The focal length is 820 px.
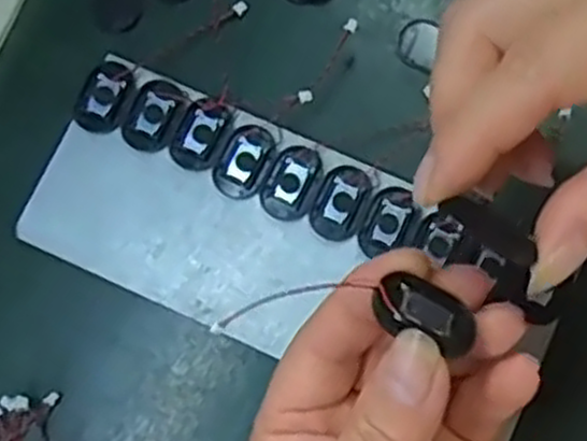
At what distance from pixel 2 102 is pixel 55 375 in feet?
0.360

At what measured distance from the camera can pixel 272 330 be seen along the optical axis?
299mm

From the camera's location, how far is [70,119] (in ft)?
1.069

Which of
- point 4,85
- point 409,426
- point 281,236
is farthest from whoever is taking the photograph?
point 4,85

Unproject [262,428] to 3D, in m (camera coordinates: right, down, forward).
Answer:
(-0.009, 0.060, 0.235)

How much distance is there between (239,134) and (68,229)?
0.238 ft

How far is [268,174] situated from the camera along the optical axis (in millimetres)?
311

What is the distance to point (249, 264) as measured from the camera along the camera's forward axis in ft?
1.001

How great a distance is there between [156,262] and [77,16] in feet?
0.357

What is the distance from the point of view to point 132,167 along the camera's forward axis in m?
0.318

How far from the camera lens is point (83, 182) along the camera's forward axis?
31.8cm

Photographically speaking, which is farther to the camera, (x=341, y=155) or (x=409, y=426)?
(x=341, y=155)

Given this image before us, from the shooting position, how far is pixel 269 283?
0.302 meters

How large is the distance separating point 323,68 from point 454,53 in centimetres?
12.4

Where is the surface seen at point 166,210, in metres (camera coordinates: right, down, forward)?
(-0.047, -0.004, 0.313)

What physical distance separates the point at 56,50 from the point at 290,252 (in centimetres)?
12.7

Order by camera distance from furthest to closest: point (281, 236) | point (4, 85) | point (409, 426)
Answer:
1. point (4, 85)
2. point (281, 236)
3. point (409, 426)

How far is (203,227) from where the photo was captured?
0.311m

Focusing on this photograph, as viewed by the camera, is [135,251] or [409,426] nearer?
[409,426]

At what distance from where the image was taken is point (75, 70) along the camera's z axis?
1.100 feet

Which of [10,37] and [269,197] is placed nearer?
[269,197]

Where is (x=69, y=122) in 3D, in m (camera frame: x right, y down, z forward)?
(-0.086, -0.038, 0.326)

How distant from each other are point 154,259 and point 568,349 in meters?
0.159
